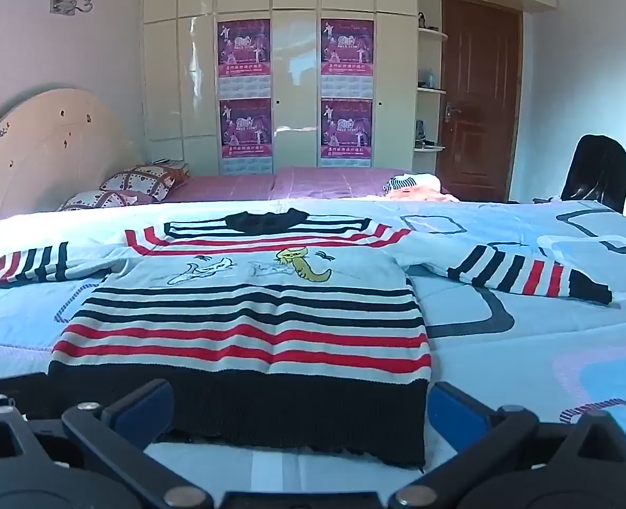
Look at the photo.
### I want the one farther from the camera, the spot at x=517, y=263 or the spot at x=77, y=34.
spot at x=77, y=34

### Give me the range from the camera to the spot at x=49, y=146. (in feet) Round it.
5

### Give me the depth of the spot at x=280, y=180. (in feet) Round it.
7

